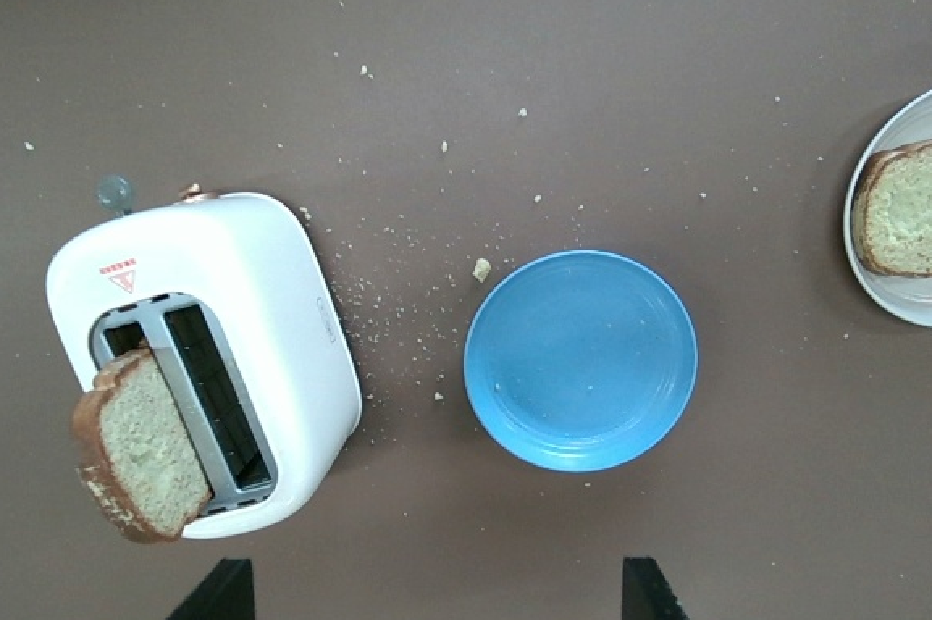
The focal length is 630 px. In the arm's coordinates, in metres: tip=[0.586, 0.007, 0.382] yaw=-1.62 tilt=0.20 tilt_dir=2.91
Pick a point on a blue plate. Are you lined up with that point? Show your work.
Blue plate: pixel (580, 351)
Where the gripper would land: (483, 277)
Offset right in the image ≈ 0.082 m
Offset up in the image ≈ -0.065 m
Image right, in the arm's axes = (cos(yaw), sin(yaw)) = (cos(-1.62), sin(-1.62)) = (-0.049, -0.999)
Image up, in the arm's axes = (-sin(yaw), cos(yaw)) = (0.999, -0.049)
Move = offset right × image right + offset up × image up = 0.082 × (-0.049, -0.999) + (-0.065) × (0.999, -0.049) = (-0.069, -0.079) m
Goal = tip + move = (0.586, 0.007) + (-0.069, -0.079) = (0.517, -0.072) m
Distance to move = √((-0.069)² + (-0.079)²) = 0.105 m
Lined up (within 0.02 m)? 0.105 ≥ 0.02, so no
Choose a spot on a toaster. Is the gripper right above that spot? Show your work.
Toaster: pixel (207, 278)
Where the gripper would land: (483, 277)
Offset right in the image ≈ -0.162 m
Offset up in the image ≈ 0.035 m
Image right, in the arm's axes = (cos(yaw), sin(yaw)) = (cos(-1.62), sin(-1.62)) = (-0.049, -0.999)
Image up, in the arm's axes = (-sin(yaw), cos(yaw)) = (0.999, -0.049)
Move = offset right × image right + offset up × image up = -0.162 × (-0.049, -0.999) + 0.035 × (0.999, -0.049) = (0.043, 0.160) m
Goal = tip + move = (0.586, 0.007) + (0.043, 0.160) = (0.629, 0.167) m
Distance to move = √(0.043² + 0.160²) = 0.166 m
Lined up (within 0.02 m)? 0.166 ≥ 0.02, so no
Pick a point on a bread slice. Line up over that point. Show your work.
Bread slice: pixel (142, 473)
Where the gripper would land: (483, 277)
Offset right in the image ≈ -0.193 m
Offset up in the image ≈ -0.069 m
Image right, in the arm's axes = (cos(yaw), sin(yaw)) = (cos(-1.62), sin(-1.62)) = (-0.049, -0.999)
Image up, in the arm's axes = (-sin(yaw), cos(yaw)) = (0.999, -0.049)
Move = offset right × image right + offset up × image up = -0.193 × (-0.049, -0.999) + (-0.069) × (0.999, -0.049) = (-0.059, 0.196) m
Goal = tip + move = (0.586, 0.007) + (-0.059, 0.196) = (0.527, 0.203) m
Distance to move = √((-0.059)² + 0.196²) = 0.205 m
Lined up to begin with (within 0.02 m)? 0.205 ≥ 0.02, so no
